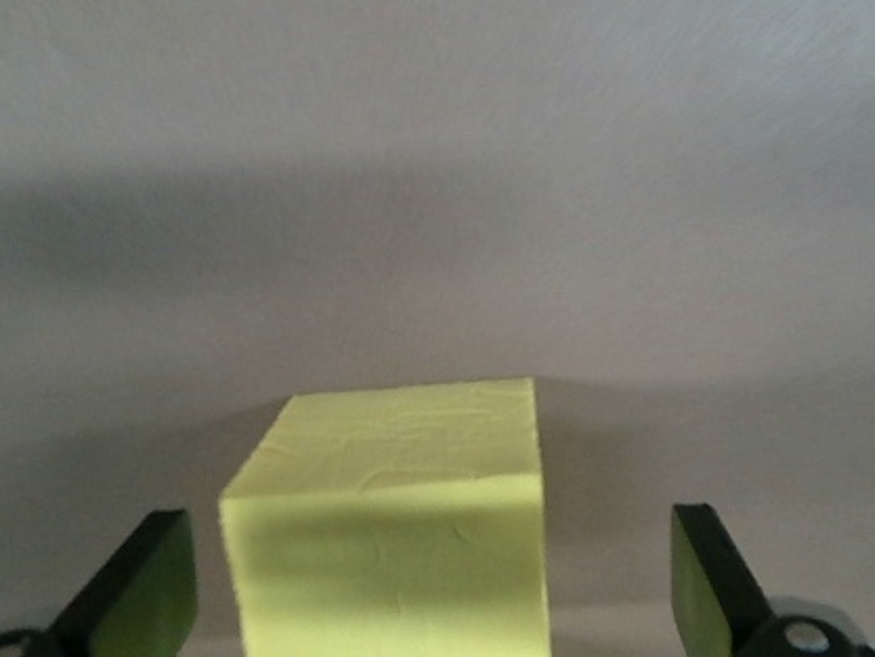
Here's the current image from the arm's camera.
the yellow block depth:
0.156 m
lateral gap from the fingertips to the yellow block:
left: 0.009 m
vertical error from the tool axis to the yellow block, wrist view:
up: 0.005 m
